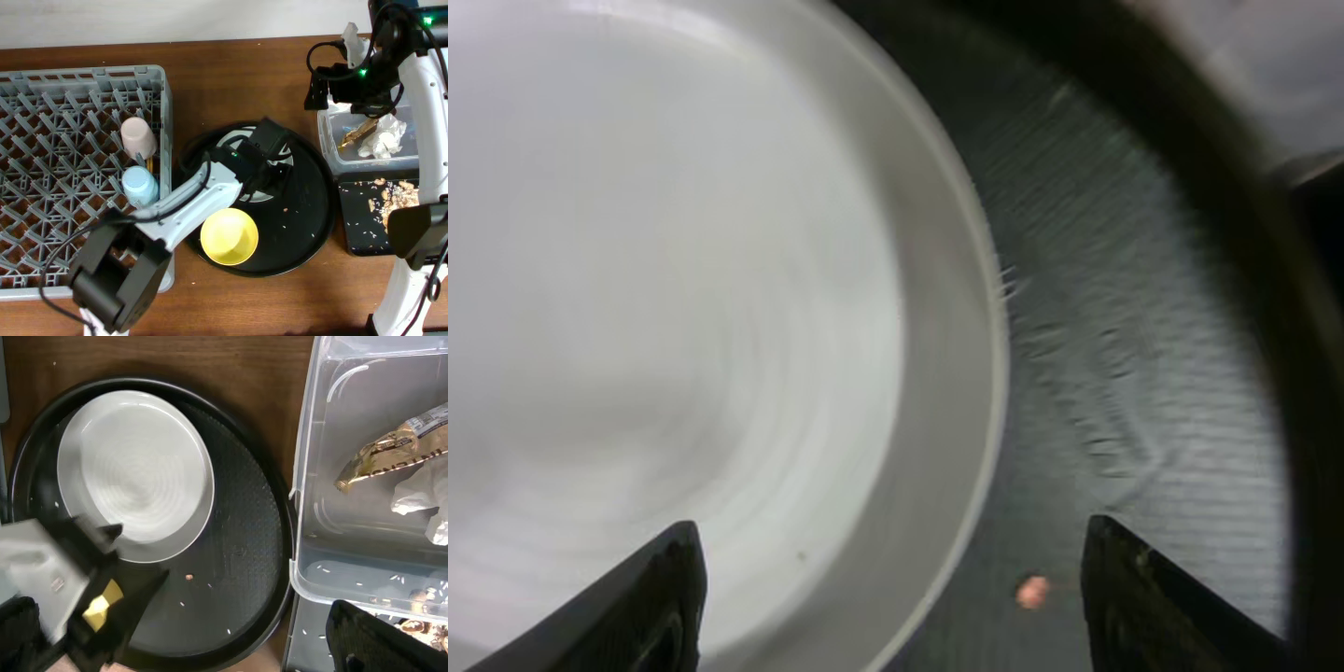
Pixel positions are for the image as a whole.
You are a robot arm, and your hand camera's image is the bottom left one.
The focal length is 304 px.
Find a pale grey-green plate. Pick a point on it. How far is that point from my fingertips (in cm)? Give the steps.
Where the fingertips would meet: at (180, 614), depth ≈ 9.5 cm
Pale grey-green plate: at (133, 467), depth ≈ 34.3 cm
Ahead = object depth - fingertip depth = 34.3 - 9.5 = 24.8 cm
Right of the fingertips ≈ -5.3 cm
Down from the fingertips ≈ -7.5 cm
Straight-line distance = √(ahead² + right² + down²) = √(24.8² + (-5.3)² + (-7.5)²) = 26.4 cm
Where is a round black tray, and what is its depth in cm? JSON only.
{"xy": [244, 569], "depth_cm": 33.2}
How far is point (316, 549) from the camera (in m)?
0.298
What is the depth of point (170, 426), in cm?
31.6
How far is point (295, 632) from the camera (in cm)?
33.1
